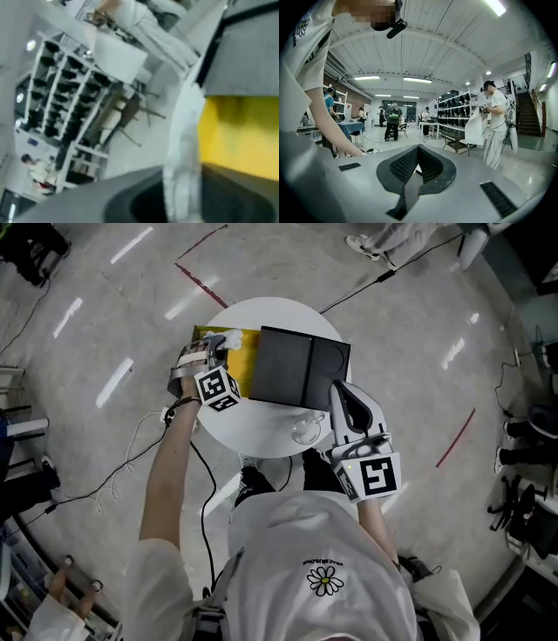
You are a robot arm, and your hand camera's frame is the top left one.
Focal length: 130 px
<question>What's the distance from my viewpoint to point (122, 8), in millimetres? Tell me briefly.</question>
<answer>Point (122, 8) has a depth from the camera of 999 millimetres.</answer>
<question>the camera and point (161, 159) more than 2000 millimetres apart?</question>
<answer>Nope</answer>
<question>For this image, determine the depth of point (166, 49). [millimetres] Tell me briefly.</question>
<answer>Point (166, 49) sits 1194 millimetres from the camera.</answer>
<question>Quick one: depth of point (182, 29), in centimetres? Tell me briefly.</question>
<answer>Point (182, 29) sits 210.4 centimetres from the camera.</answer>
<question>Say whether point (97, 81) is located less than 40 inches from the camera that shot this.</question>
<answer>Nope</answer>
